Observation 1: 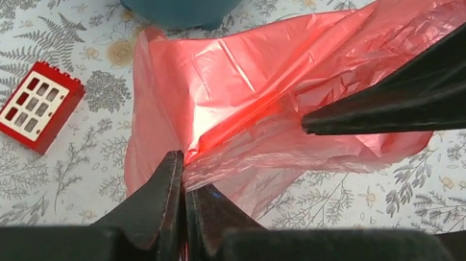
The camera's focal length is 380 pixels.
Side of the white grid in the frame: left.
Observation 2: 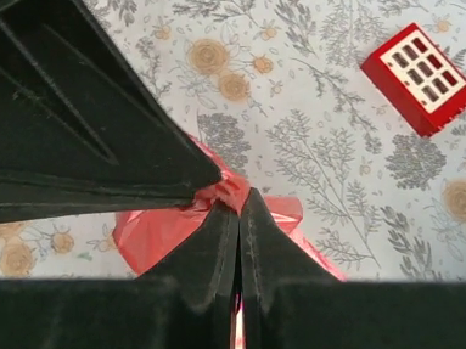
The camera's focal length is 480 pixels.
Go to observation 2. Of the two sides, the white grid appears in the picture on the right.
